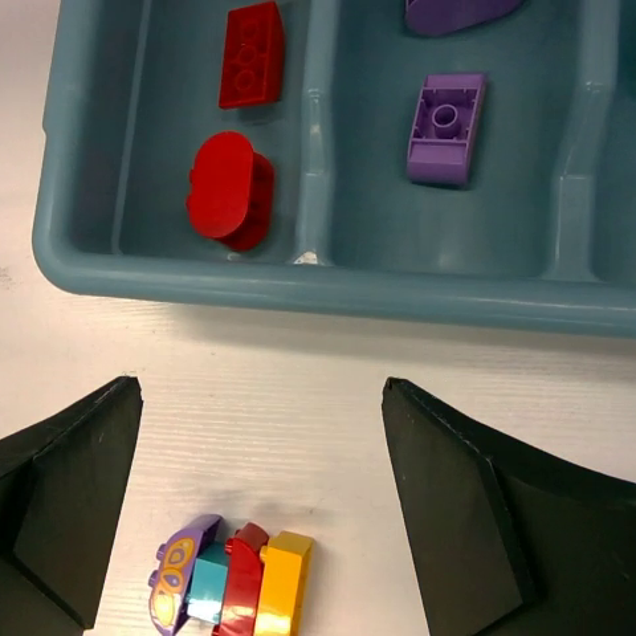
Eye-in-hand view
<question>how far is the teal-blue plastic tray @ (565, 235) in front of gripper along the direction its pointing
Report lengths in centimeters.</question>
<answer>10.1</answer>
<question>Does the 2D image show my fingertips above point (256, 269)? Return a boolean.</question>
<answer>False</answer>
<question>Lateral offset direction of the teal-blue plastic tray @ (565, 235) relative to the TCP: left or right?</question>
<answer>right</answer>
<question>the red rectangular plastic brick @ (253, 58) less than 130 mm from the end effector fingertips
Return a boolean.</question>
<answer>False</answer>
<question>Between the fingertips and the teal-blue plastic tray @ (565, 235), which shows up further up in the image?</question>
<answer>The teal-blue plastic tray @ (565, 235)</answer>
